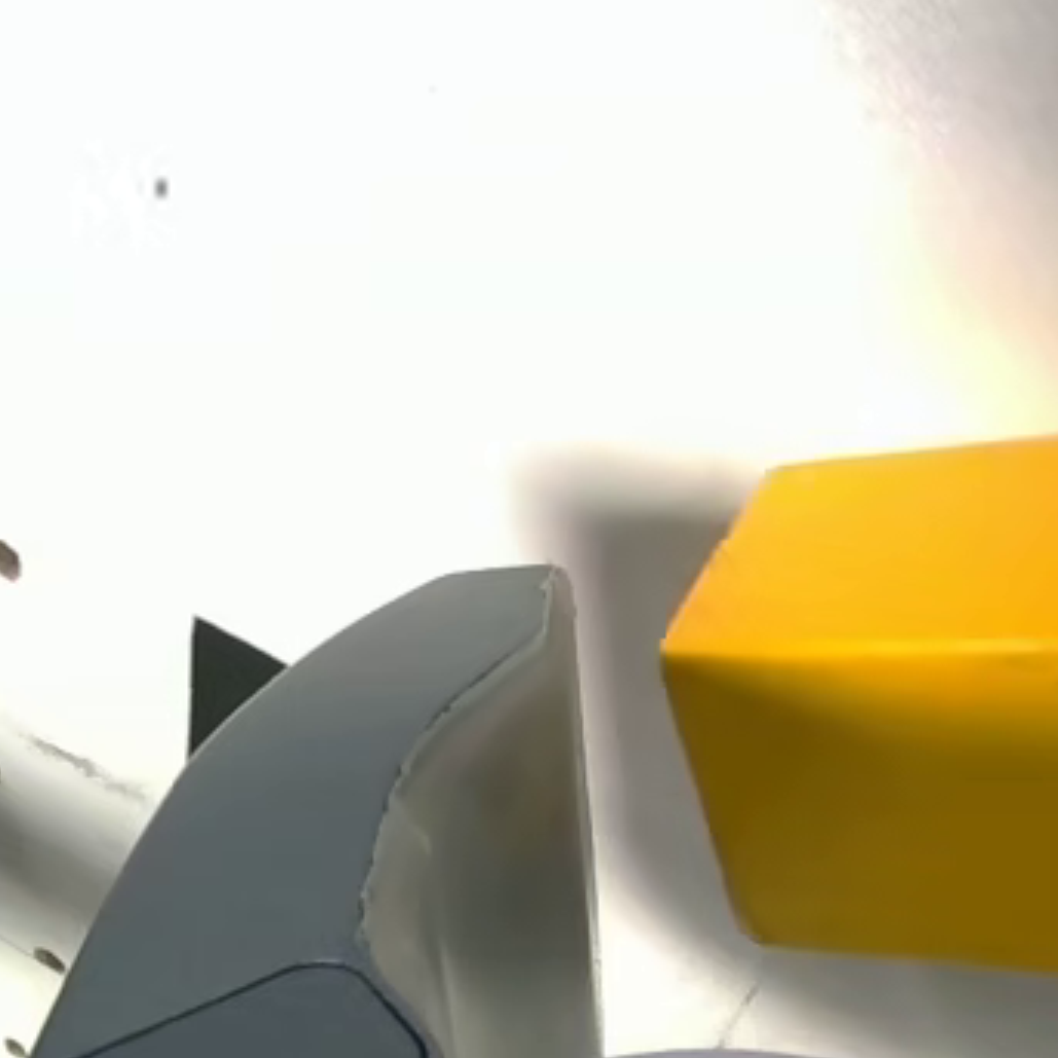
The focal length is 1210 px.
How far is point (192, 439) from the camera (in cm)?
17.9
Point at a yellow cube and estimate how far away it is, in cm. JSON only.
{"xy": [908, 655], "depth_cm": 10.4}
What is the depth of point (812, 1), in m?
0.11
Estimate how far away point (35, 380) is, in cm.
18.5
